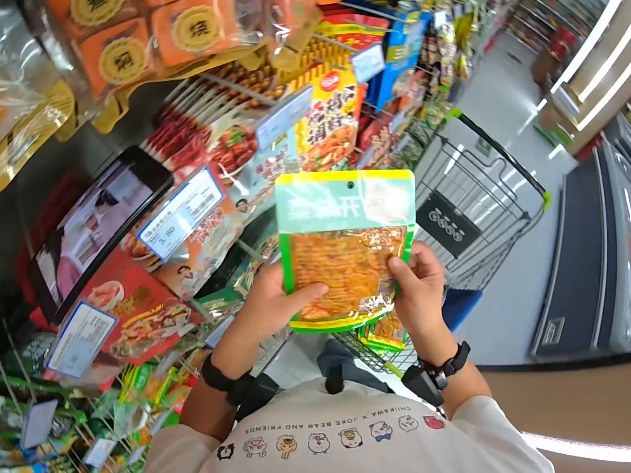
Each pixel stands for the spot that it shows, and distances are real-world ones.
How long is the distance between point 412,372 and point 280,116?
0.34 m

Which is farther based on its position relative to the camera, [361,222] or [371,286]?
[371,286]

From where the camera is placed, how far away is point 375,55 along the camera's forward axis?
31.7cm

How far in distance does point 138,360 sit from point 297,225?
14.00 inches

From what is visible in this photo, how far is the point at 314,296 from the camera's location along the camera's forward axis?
0.30 meters

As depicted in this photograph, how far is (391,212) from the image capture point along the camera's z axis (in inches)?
10.98

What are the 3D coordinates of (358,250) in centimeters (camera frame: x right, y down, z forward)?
(4.5, 1.5, 29.0)

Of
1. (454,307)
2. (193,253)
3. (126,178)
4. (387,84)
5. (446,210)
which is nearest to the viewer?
(126,178)

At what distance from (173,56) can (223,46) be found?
0.04m

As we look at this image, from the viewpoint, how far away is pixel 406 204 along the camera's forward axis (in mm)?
278

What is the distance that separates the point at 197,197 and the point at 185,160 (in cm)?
8.0

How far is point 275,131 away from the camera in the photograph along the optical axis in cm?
25.5

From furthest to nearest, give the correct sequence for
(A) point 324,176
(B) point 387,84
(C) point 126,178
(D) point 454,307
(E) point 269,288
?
(D) point 454,307 → (B) point 387,84 → (E) point 269,288 → (A) point 324,176 → (C) point 126,178

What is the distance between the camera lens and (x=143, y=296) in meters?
0.28

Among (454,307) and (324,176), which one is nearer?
(324,176)

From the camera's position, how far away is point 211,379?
0.29m

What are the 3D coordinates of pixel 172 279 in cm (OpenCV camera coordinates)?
(-19.0, 5.6, 32.9)

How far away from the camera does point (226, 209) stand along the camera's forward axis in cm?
36.6

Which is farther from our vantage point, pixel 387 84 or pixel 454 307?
pixel 454 307

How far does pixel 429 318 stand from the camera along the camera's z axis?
0.30 meters

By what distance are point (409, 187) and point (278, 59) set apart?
0.616ft

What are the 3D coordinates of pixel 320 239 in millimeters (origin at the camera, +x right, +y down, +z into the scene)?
(5, 3, 279)

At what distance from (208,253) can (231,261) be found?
27.4cm
